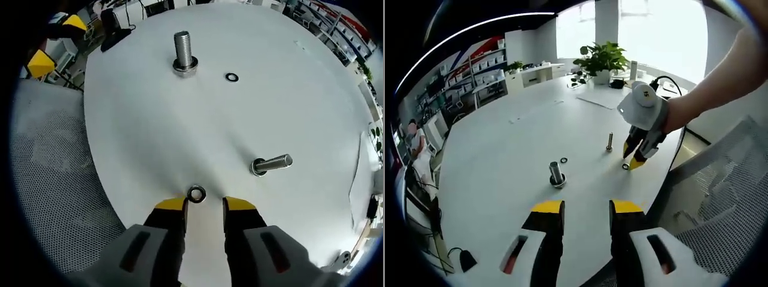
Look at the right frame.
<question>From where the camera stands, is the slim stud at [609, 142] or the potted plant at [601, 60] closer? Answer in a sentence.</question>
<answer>In this photo, of the slim stud at [609, 142] and the potted plant at [601, 60], the one closer to the camera is the slim stud.</answer>
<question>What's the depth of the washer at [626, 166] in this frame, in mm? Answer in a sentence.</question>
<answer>From the lens, the washer at [626, 166] is about 314 mm away.</answer>
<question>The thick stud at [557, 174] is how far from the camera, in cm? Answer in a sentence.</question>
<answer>From where the picture was taken, the thick stud at [557, 174] is about 24.8 cm away.</answer>
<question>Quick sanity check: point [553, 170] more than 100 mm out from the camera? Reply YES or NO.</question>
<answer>YES</answer>
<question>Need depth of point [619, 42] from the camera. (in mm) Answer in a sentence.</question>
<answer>The depth of point [619, 42] is 2175 mm.</answer>
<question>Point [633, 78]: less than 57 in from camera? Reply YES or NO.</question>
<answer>YES</answer>
